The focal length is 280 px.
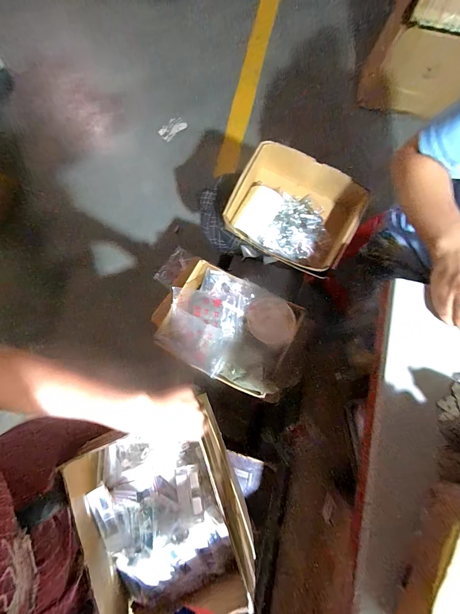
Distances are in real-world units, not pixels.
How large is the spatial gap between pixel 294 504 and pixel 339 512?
9.7cm

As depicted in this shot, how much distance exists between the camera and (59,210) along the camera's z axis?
4.432 ft

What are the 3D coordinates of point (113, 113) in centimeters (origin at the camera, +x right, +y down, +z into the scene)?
(-59.3, -98.8, 143.0)

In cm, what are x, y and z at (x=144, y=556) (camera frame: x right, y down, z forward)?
(-14.6, 42.2, 47.8)

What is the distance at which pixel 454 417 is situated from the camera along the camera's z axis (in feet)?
1.36

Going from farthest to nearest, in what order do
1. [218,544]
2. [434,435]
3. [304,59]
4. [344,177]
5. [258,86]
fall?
[258,86]
[304,59]
[344,177]
[218,544]
[434,435]

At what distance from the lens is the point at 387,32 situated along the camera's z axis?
1.23 meters

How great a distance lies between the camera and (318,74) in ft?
5.00

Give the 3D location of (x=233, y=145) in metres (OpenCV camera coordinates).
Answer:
(0.018, -0.812, 1.406)

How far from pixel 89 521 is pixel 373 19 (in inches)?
82.87

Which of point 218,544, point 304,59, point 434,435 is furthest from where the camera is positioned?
point 304,59

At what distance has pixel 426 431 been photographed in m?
0.42

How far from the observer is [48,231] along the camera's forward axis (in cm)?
135.3

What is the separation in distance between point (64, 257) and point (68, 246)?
0.06m

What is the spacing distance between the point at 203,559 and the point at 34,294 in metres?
1.35

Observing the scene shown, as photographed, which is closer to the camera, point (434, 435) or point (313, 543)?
point (434, 435)

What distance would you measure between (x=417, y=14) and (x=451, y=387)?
4.572 ft

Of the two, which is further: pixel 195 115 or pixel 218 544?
pixel 195 115

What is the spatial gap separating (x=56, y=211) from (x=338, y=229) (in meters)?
1.30

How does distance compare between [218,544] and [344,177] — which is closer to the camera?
[218,544]

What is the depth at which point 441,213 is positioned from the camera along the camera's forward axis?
447mm

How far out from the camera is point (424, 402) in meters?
0.42

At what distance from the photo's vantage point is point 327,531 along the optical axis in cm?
56.8
